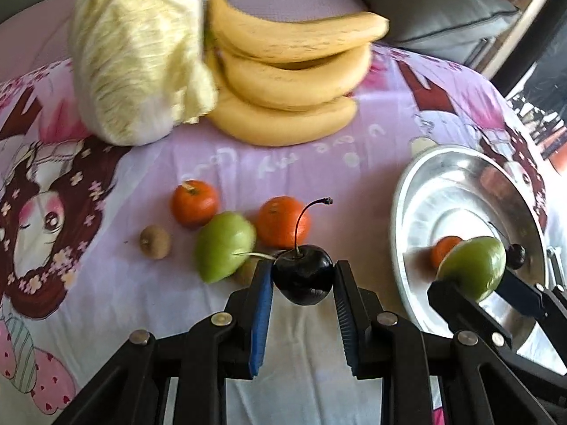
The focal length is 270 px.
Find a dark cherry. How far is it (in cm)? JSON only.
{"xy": [304, 279], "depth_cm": 11.4}
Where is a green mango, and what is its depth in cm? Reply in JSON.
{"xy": [225, 245], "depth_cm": 17.4}
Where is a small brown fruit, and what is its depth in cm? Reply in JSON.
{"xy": [154, 241], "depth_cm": 17.5}
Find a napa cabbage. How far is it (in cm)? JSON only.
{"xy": [139, 51], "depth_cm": 12.5}
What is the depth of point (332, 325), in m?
0.19
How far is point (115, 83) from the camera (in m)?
0.14
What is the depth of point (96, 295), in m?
0.16
